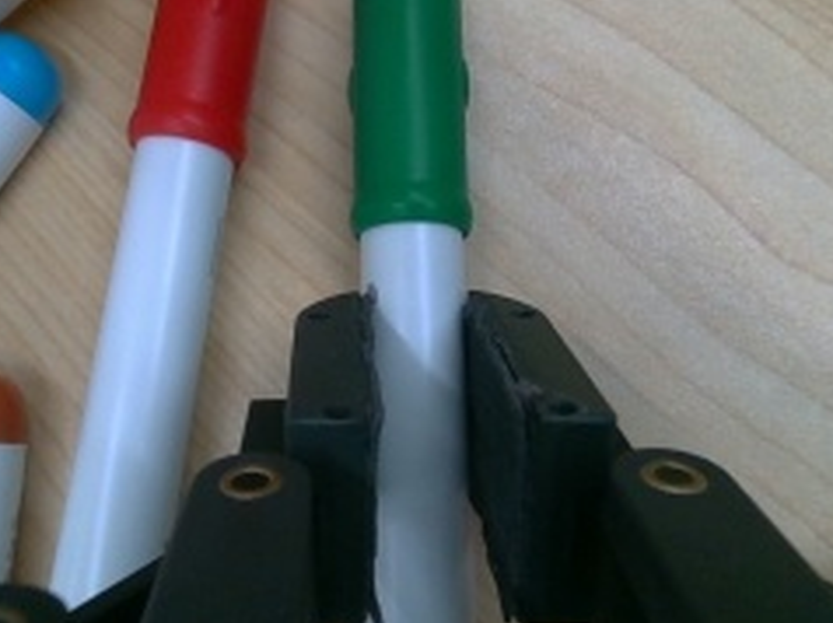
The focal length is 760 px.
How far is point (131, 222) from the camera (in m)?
0.106
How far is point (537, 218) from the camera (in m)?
0.116
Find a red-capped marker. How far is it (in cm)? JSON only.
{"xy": [187, 127], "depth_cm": 10.7}
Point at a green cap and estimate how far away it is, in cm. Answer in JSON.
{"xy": [407, 78], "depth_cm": 8.9}
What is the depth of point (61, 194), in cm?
12.1
